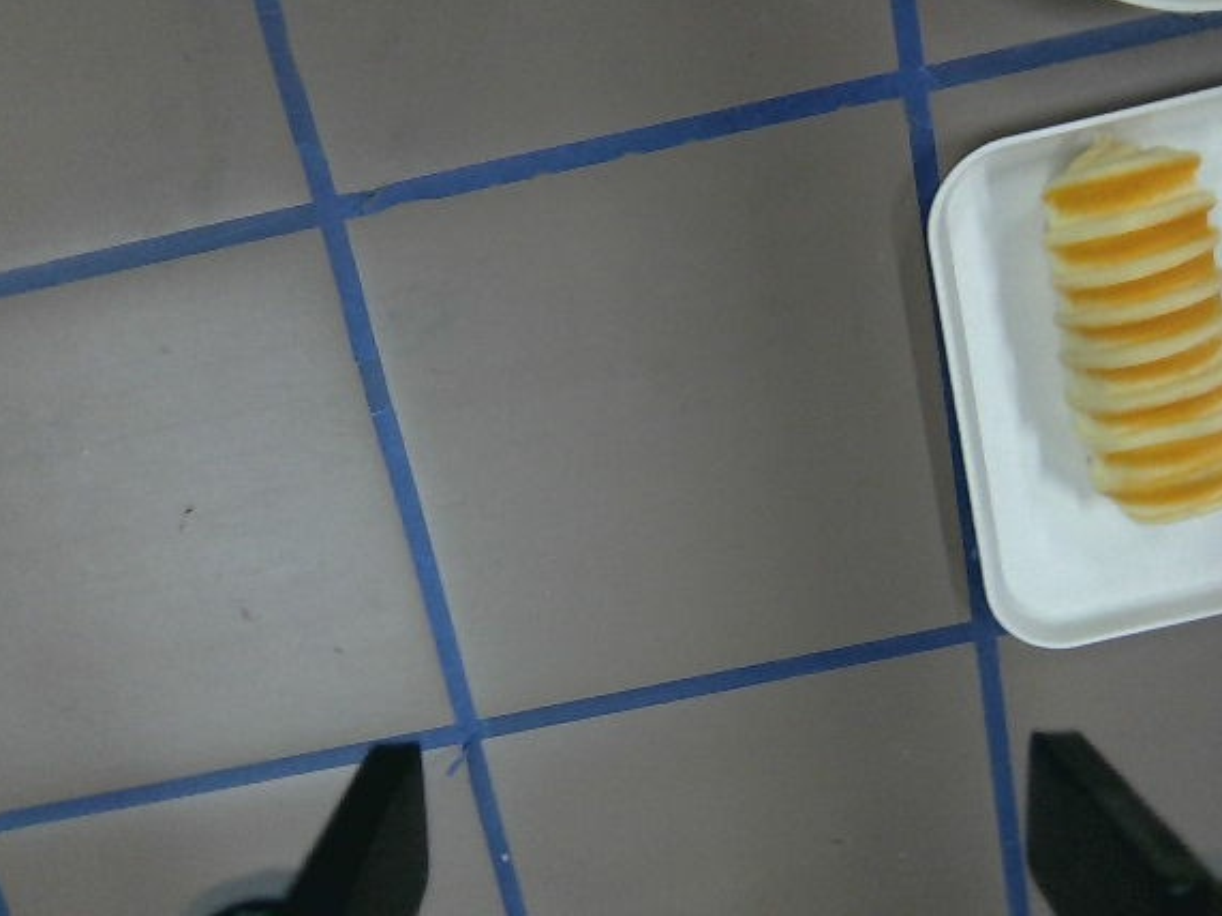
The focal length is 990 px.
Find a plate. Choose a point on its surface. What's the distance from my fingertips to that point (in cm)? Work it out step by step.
Where the fingertips would meet: at (721, 767), depth ≈ 16.0 cm
Plate: at (1077, 574), depth ≈ 43.9 cm
Forward = object depth − fingertip depth = 43.9 − 16.0 = 27.9 cm
Right of the fingertips ≈ 17.7 cm
Down from the fingertips ≈ 1.9 cm
Distance = √(forward² + right² + down²) = √(27.9² + 17.7² + 1.9²) = 33.1 cm
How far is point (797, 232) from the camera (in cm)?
40.2
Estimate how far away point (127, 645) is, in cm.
44.1
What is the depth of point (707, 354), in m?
0.41
